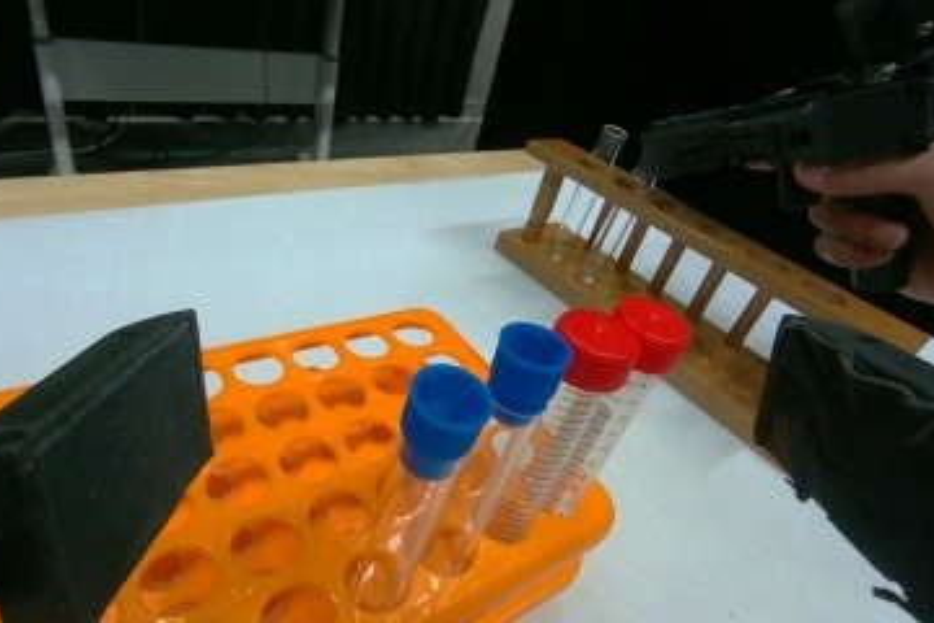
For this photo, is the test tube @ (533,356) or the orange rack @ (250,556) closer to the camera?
the test tube
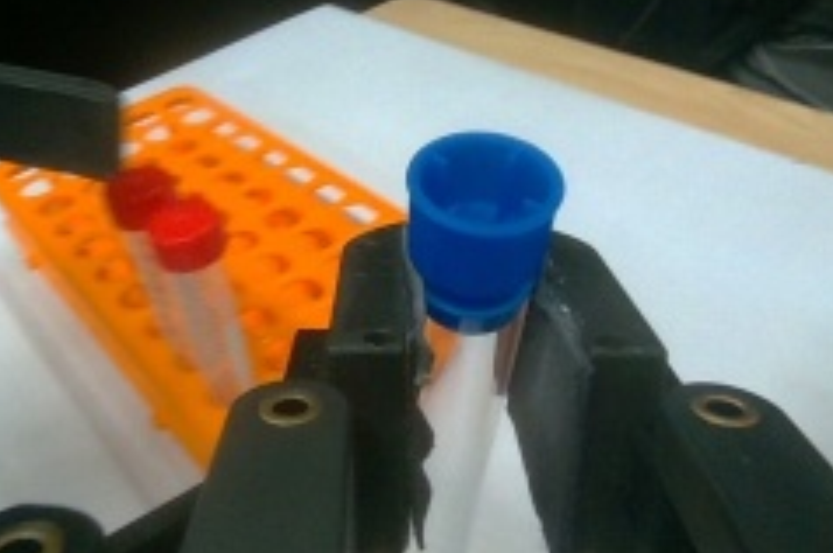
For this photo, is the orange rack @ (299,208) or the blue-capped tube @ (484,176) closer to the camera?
the blue-capped tube
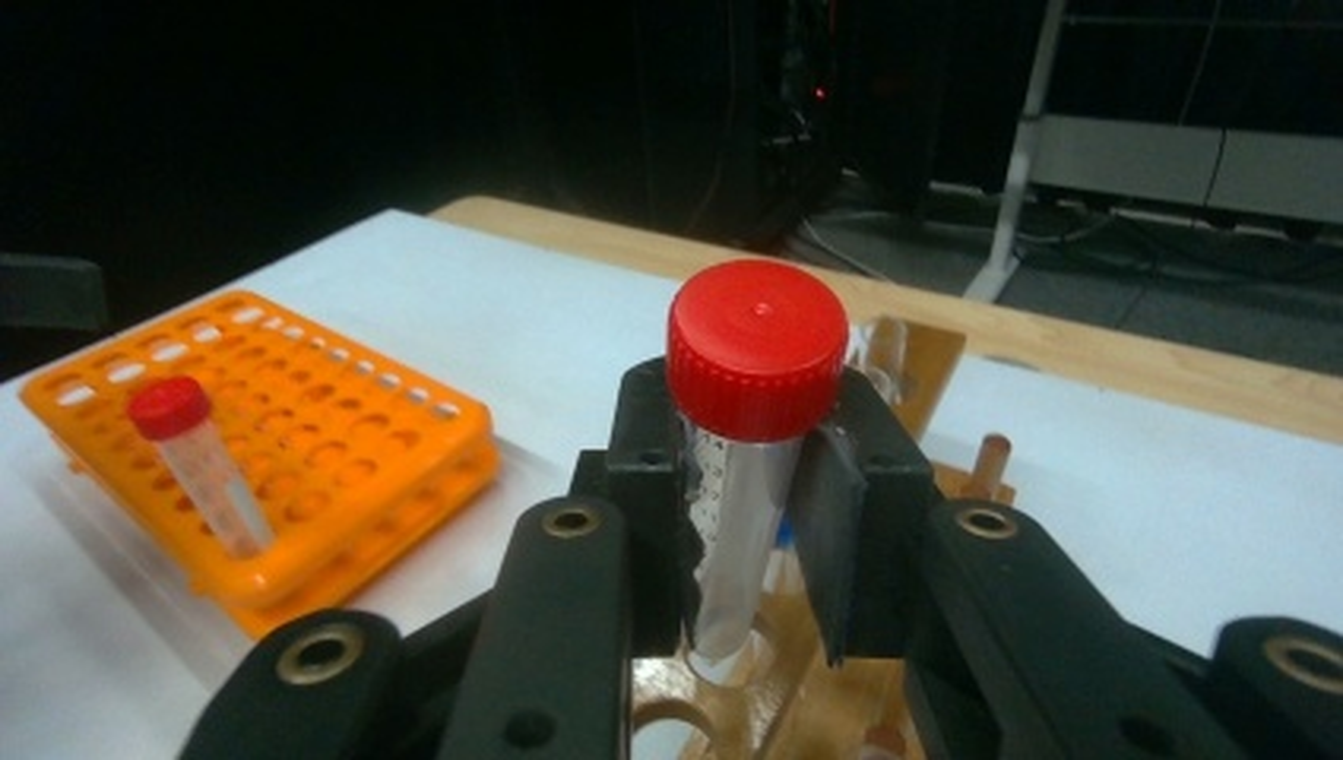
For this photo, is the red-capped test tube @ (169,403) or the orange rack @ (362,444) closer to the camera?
the red-capped test tube
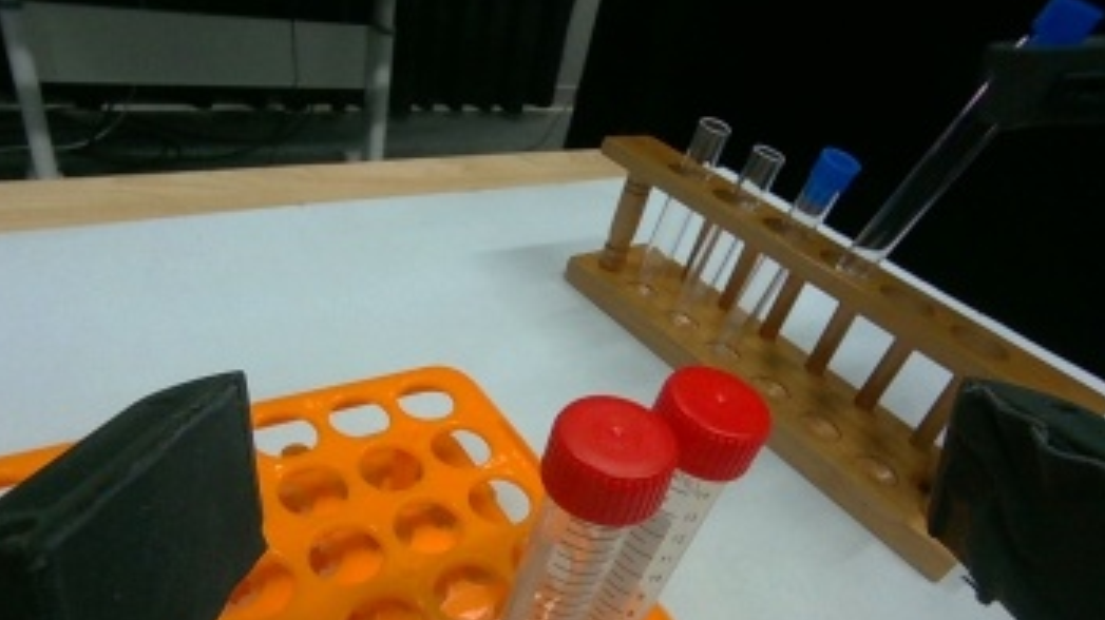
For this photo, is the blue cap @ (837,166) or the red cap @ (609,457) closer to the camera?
the red cap
